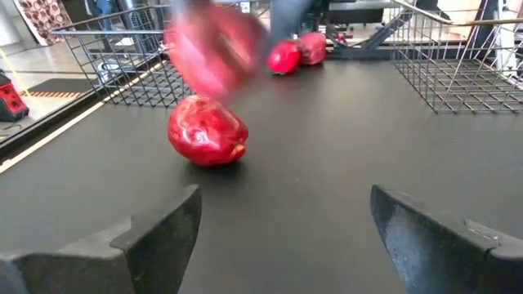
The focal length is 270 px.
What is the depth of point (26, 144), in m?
0.361
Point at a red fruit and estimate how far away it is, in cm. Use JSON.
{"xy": [207, 130], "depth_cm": 26.6}
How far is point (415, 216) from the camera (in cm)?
7.9
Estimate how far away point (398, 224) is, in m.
0.087
